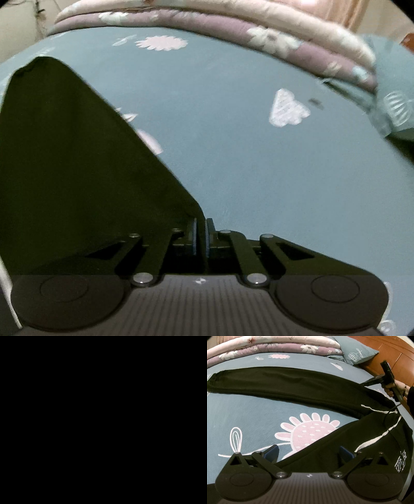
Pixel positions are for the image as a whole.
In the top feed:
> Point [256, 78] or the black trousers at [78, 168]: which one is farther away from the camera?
point [256, 78]
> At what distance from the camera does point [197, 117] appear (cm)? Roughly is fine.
26
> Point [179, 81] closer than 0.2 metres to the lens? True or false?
false
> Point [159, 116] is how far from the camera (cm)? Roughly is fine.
25
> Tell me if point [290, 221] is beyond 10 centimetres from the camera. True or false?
true
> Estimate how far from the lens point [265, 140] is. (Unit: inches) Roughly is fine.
10
